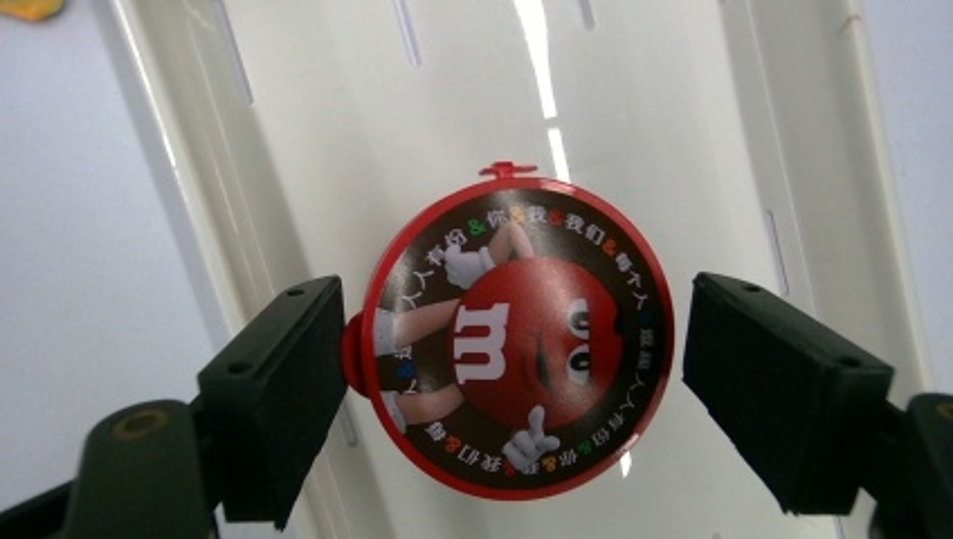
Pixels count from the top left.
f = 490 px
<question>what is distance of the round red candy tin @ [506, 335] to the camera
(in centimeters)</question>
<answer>Close to 7.9cm.</answer>
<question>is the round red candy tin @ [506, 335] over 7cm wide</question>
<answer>No.</answer>
